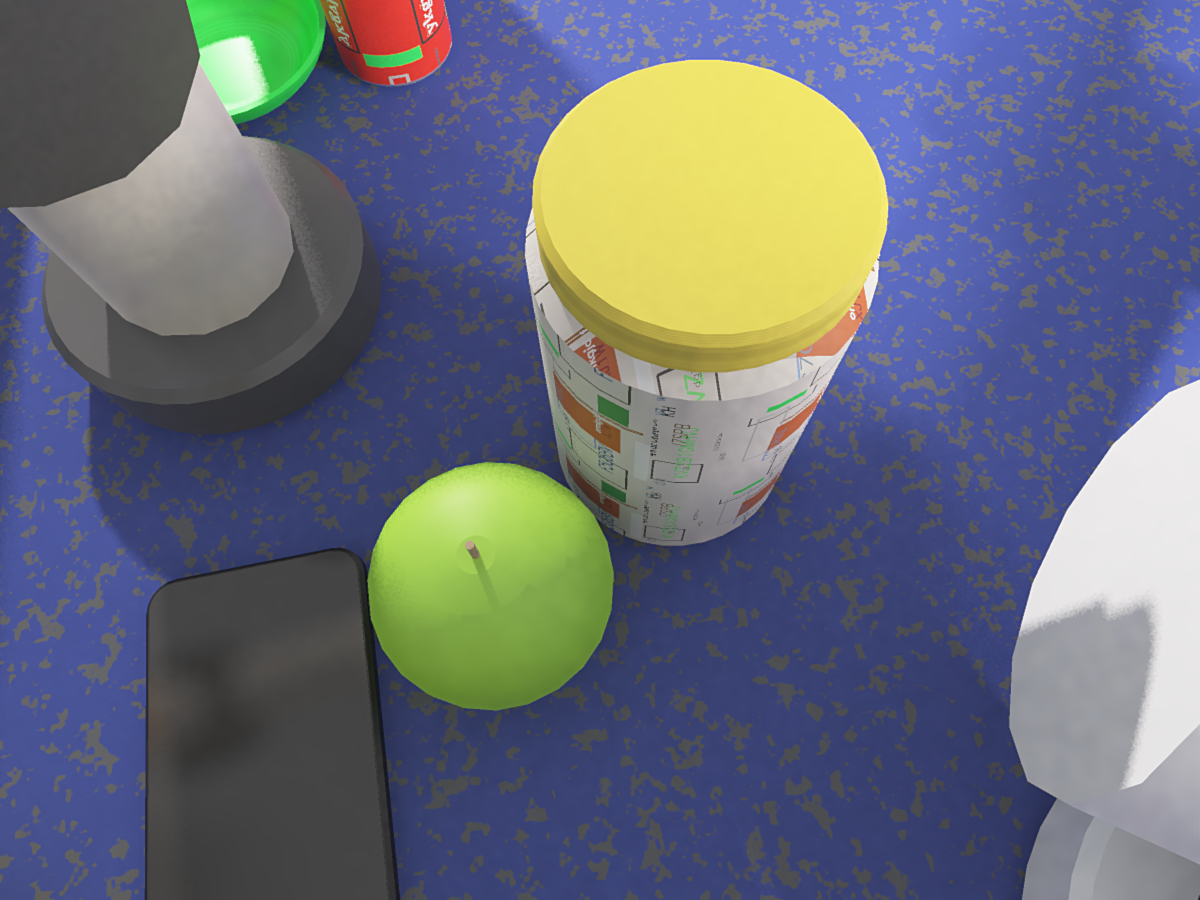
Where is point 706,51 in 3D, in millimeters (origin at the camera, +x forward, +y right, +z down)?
(391, 51, -190)

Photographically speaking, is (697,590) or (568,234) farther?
(697,590)

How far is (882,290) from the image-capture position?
339mm

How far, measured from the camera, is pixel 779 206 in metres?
0.177

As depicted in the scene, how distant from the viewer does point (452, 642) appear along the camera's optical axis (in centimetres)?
22.4

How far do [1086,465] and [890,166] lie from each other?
0.500 feet

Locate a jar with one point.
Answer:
(696, 287)

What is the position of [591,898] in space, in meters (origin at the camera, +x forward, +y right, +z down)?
(0.257, -0.003, 0.141)

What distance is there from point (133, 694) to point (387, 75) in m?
0.279

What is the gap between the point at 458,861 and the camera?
262 mm

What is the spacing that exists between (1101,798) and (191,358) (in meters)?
0.298

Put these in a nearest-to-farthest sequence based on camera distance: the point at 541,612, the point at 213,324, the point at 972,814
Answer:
the point at 541,612 < the point at 972,814 < the point at 213,324

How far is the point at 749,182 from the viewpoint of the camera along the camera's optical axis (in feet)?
0.590

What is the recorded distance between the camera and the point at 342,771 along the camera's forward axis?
0.265 meters

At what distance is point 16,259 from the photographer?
1.156 ft

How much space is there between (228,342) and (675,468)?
17.6cm

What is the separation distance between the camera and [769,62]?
387mm

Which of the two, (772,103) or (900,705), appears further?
(900,705)
